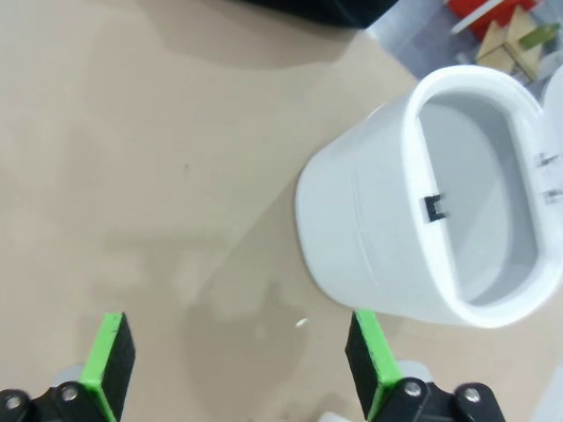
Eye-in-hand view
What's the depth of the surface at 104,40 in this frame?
About 25.8 centimeters.

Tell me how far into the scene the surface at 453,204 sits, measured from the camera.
About 27.0 centimeters.

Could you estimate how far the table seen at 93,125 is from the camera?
About 24.5 centimeters.

